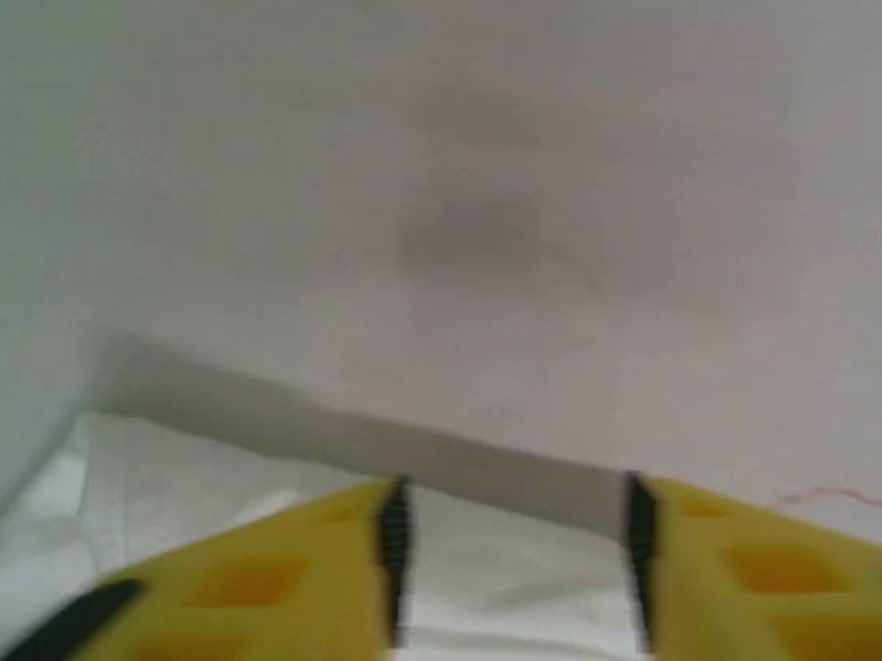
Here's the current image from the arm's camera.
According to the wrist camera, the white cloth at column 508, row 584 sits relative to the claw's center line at 1.9 inches down.
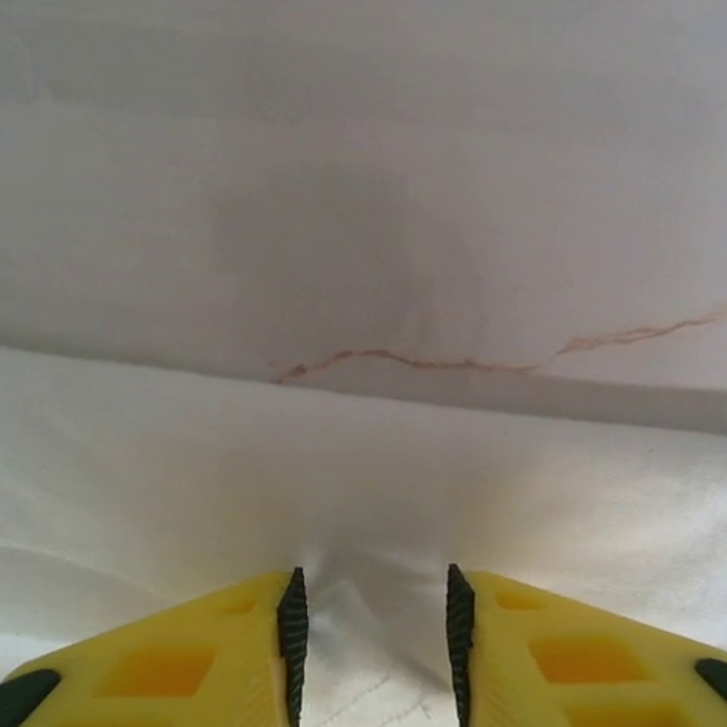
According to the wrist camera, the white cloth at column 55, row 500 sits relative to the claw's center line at 0.5 inches up.
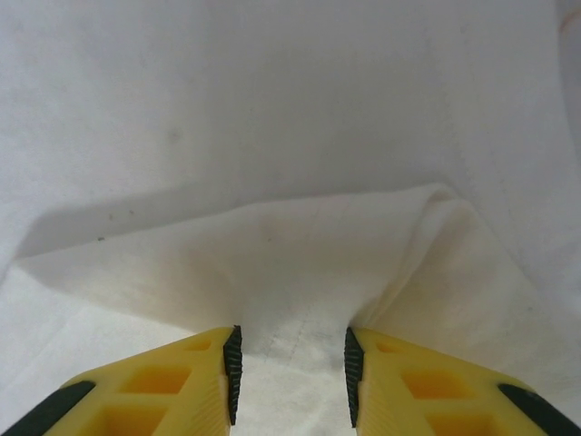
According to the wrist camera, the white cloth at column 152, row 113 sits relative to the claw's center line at 2.2 inches up.
